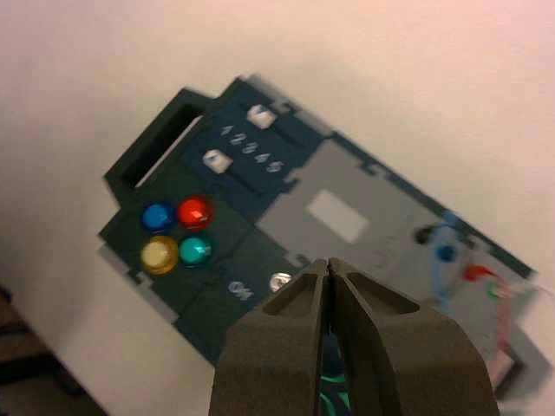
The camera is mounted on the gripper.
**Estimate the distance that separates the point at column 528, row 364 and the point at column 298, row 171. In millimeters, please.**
230 mm

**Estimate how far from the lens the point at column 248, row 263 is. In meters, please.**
0.312 m

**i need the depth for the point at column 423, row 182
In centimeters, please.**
38.1 cm

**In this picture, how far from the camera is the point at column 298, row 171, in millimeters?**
321 mm

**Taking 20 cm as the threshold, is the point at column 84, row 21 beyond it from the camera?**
Yep

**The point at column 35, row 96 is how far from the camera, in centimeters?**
51.0 cm

